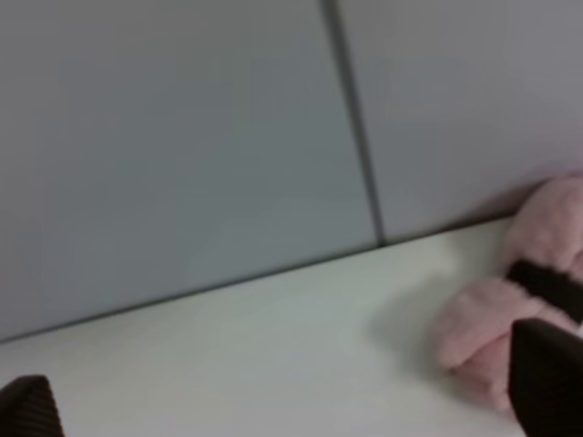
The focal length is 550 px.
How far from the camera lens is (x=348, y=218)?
17.90 inches

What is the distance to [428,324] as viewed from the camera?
1.515 feet

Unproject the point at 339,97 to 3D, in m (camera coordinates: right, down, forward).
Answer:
(0.030, -0.071, 0.339)

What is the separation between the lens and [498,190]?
1.514 ft

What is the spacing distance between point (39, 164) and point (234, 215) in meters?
0.139

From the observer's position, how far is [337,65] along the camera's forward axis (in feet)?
1.048

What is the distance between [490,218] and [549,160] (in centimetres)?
8.1

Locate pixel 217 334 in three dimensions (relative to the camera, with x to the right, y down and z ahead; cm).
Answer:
(-6.5, 10.8, 49.7)

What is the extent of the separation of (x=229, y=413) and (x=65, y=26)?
330mm

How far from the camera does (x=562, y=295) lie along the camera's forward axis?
39.3 cm

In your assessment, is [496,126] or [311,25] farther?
[496,126]

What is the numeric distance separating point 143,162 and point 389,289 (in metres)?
0.240

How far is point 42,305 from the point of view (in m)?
0.495

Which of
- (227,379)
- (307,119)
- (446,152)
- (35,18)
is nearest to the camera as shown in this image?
(35,18)

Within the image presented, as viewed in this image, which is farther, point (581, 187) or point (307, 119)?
point (581, 187)

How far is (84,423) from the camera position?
1.618 feet

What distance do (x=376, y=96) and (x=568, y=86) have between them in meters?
0.128

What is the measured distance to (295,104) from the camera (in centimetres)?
33.6

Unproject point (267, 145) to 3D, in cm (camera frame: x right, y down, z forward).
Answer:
(-1.5, -4.5, 36.1)

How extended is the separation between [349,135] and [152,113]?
0.128 metres

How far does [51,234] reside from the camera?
402 millimetres

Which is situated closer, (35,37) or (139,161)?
(35,37)

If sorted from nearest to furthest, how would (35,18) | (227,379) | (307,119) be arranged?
(35,18) < (307,119) < (227,379)
